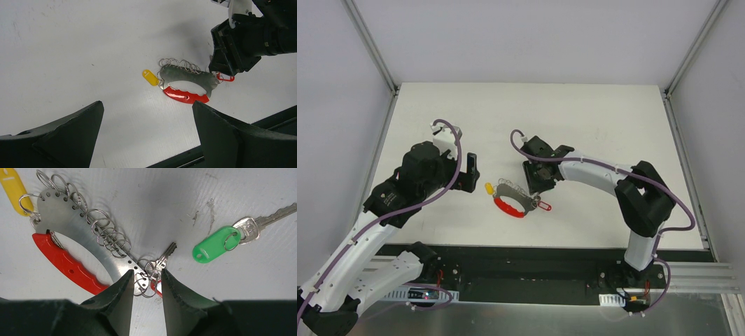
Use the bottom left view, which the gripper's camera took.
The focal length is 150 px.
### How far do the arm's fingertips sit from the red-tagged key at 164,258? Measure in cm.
approx 2.9 centimeters

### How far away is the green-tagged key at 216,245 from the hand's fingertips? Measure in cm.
7.3 centimeters, roughly.

